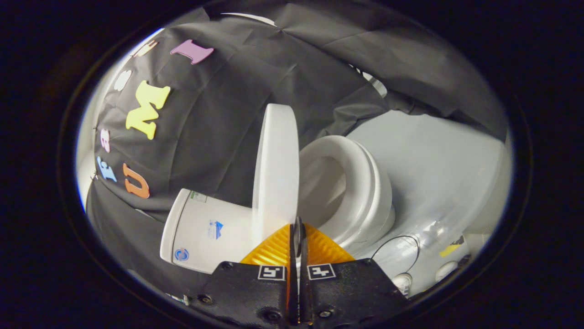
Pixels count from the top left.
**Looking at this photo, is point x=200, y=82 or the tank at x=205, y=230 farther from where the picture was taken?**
point x=200, y=82

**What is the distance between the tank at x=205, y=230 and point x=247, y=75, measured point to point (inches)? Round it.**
37

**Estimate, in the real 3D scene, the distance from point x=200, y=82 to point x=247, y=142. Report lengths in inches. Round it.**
23

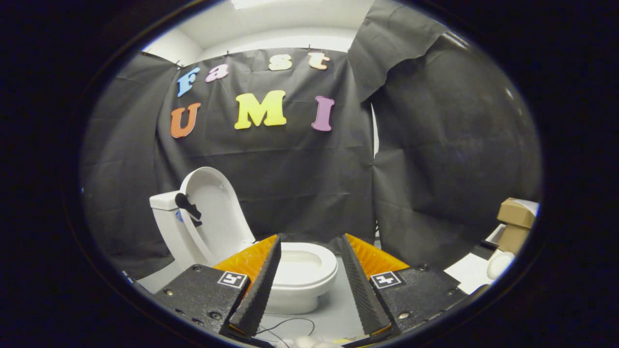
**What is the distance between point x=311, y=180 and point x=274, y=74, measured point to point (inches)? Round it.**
43

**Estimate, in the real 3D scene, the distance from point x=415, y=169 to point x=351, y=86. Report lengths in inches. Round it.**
37

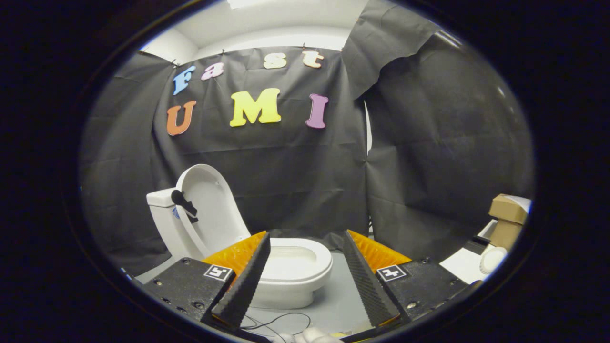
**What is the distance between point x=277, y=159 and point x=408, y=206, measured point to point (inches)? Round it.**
38

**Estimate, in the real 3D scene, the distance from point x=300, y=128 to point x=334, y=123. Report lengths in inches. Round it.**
11

